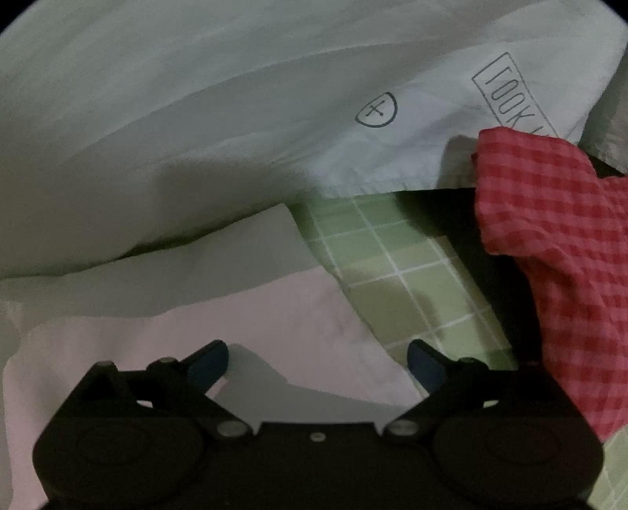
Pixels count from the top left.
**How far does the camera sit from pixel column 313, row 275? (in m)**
0.16 m

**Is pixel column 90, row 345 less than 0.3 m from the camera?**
yes

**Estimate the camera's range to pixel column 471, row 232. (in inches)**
7 in

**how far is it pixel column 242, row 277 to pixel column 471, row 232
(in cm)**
16 cm

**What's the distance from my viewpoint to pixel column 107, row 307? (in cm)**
15 cm

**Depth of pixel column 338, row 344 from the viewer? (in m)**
0.14 m

